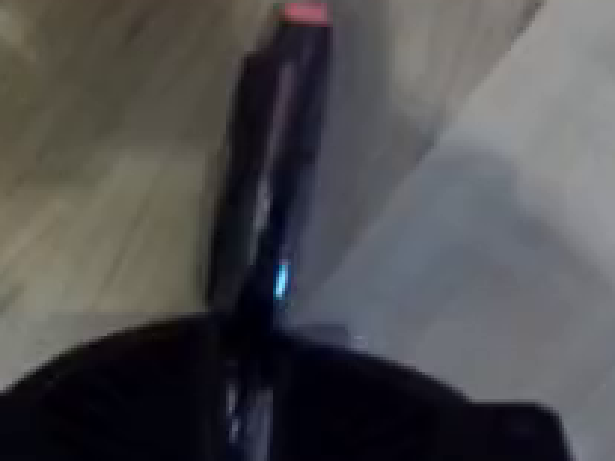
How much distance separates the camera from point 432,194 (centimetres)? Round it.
20 centimetres from the camera.
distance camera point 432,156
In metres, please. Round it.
That's 0.20 metres.
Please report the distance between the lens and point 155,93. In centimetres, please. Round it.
Approximately 19 centimetres.
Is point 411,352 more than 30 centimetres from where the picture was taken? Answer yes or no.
no
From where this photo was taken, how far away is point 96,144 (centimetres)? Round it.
19 centimetres or so.
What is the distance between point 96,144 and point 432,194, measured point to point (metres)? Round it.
I'd say 0.06 metres.
